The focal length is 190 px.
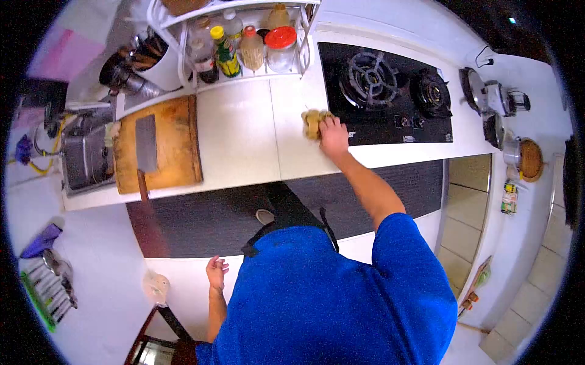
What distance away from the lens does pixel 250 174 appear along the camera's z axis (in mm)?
624

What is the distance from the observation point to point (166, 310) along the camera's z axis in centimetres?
135.8

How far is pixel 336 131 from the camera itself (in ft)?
1.847

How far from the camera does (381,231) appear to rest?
0.302 m

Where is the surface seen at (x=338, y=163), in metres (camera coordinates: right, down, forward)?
(0.136, -0.054, 0.533)

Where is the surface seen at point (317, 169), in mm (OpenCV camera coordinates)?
(90, -46, 656)

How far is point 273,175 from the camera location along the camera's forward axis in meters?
0.639

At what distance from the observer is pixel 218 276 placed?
558mm

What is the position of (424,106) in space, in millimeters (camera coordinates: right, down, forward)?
(617, -352, 653)

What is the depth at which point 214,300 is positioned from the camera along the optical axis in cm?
46.4

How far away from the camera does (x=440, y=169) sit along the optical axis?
164.8 centimetres

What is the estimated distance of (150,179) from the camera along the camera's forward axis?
1.792ft
